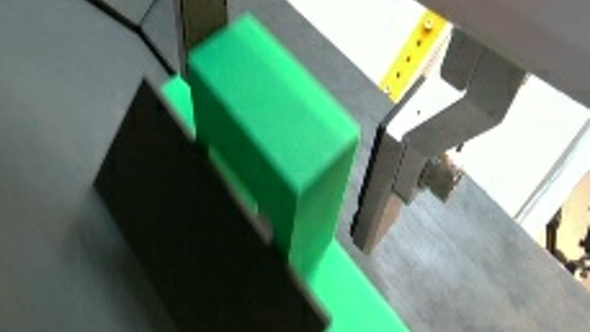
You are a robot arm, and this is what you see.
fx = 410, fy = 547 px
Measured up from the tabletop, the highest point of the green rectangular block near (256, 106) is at 0.091m.
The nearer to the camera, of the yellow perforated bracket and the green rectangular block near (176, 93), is the green rectangular block.
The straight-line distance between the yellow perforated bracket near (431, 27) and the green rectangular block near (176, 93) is 0.422m.
